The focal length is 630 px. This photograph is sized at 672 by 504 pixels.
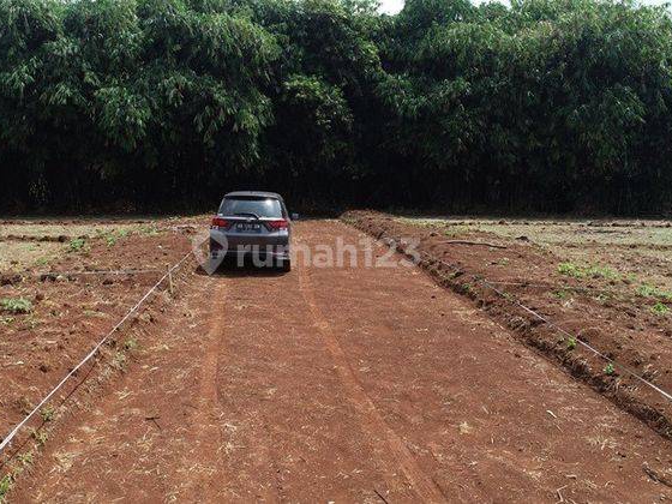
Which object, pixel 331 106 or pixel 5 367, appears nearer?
pixel 5 367

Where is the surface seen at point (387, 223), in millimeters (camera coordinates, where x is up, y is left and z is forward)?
(868, -1560, 19612)

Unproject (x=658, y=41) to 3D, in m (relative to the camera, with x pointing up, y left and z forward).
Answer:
(8.11, -12.38, 25.02)

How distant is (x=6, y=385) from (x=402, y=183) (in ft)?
79.1

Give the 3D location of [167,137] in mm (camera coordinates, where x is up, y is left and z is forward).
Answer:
(4110, 6047, 22472)

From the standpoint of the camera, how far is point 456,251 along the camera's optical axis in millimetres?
13456

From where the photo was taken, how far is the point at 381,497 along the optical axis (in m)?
4.11

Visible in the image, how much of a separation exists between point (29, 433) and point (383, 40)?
25872mm

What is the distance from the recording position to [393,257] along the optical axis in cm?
1433

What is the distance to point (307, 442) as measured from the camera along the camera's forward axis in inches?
191

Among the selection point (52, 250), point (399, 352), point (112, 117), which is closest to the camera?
point (399, 352)

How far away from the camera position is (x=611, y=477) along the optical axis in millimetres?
4554

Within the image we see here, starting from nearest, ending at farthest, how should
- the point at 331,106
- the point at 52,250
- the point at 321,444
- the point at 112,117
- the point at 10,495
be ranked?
the point at 10,495 < the point at 321,444 < the point at 52,250 < the point at 112,117 < the point at 331,106

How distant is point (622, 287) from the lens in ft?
34.3

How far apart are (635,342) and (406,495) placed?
3987 mm

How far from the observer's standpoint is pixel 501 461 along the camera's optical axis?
15.4 feet

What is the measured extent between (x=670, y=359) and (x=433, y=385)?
93.4 inches

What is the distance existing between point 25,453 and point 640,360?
5.61m

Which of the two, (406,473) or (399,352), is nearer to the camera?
(406,473)

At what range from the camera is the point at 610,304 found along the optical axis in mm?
8876

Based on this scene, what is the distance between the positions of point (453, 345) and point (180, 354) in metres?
3.17

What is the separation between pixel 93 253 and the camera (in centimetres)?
1285

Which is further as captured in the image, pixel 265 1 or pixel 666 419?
pixel 265 1
